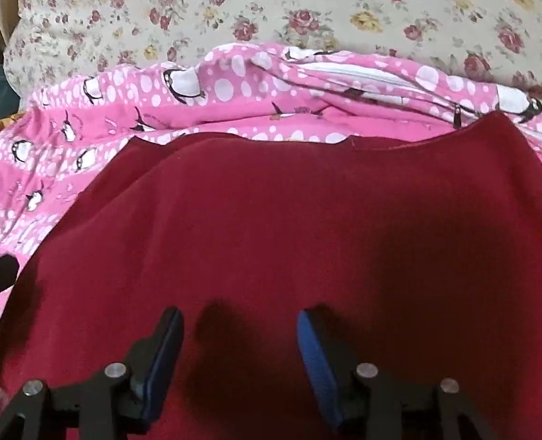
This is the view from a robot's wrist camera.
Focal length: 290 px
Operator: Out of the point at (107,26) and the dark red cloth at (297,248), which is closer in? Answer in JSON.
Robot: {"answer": "dark red cloth at (297,248)"}
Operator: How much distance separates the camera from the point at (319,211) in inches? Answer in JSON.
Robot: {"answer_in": 6.0}
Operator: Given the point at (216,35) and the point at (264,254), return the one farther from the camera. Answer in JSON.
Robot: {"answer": "point at (216,35)"}
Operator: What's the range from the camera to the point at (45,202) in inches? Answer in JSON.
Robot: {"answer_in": 12.9}
